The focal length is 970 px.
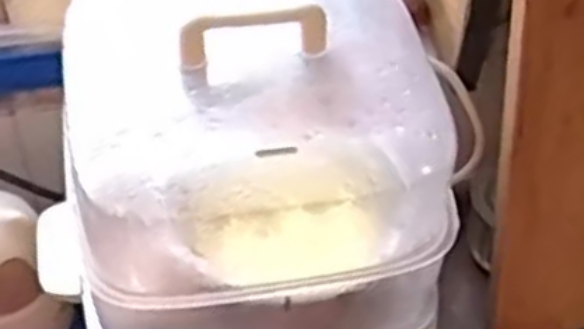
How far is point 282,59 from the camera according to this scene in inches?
21.89

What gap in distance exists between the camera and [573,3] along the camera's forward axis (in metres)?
0.657

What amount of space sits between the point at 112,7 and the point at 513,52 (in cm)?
28.1

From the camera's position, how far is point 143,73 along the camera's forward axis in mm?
542

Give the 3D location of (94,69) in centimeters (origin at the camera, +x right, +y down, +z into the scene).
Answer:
(-10.9, -5.3, 54.5)

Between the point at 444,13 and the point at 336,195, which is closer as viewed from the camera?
the point at 336,195

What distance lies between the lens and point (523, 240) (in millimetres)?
755

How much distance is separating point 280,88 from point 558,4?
23.2cm

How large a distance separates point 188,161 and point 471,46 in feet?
1.019

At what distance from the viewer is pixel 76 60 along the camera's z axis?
554 millimetres

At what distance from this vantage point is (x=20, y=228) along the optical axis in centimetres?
65.9

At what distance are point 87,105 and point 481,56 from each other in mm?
327

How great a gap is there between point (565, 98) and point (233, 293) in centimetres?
30.3

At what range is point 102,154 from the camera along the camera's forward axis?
50.3 cm

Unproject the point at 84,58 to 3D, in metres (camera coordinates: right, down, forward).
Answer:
(-0.116, -0.060, 0.553)

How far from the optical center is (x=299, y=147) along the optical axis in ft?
1.672

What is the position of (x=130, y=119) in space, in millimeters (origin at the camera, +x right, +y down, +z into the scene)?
(-84, -23, 513)

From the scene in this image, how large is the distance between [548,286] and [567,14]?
0.239 metres

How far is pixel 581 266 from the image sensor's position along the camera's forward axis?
2.563ft
